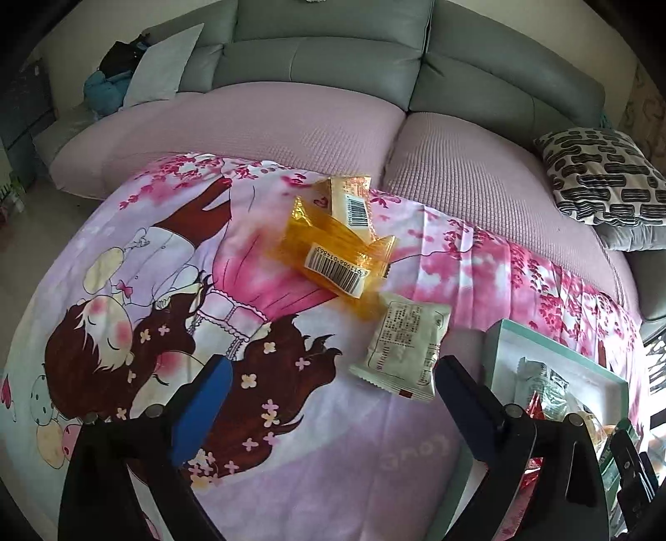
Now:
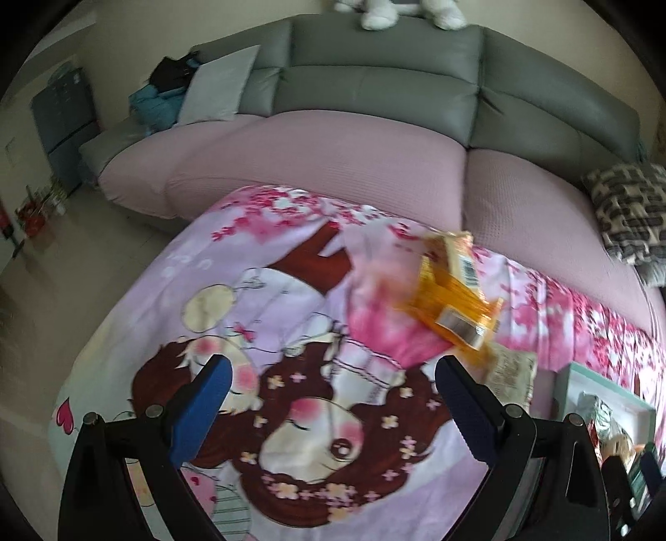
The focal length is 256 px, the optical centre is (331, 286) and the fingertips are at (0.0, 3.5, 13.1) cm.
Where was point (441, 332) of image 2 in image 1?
[316, 280]
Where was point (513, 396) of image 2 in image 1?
[410, 358]
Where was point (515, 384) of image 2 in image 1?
[412, 342]
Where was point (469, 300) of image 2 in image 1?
[342, 237]
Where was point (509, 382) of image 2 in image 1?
[403, 339]
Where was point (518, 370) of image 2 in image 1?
[416, 324]
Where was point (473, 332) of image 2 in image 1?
[349, 275]
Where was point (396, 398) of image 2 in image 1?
[257, 354]
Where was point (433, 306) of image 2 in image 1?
[300, 248]
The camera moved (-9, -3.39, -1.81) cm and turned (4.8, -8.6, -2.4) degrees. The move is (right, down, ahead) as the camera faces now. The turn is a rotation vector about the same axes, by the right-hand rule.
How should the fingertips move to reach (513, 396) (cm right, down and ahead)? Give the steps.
Match in image 1: (410, 358)
Lens distortion: too large to triangulate
Depth ~ 17.4 cm
Right of the camera ~ 16.6 cm
Down from the camera ~ 10.1 cm
Offset = (right, down, depth) - fingertips = (16.6, 10.1, 17.4) - (0.0, 3.5, 13.1) = (16.6, 6.6, 4.3) cm
Would closing now pinch that exact spot? no
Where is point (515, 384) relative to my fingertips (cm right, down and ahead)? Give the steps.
Match in image 1: (412, 342)
Lens distortion: too large to triangulate
Depth ~ 18.2 cm
Right of the camera ~ 17.3 cm
Down from the camera ~ 9.2 cm
Offset = (right, down, depth) - fingertips = (17.3, 9.2, 18.2) - (0.0, 3.5, 13.1) = (17.3, 5.7, 5.1) cm
Would closing now pinch that exact spot? no
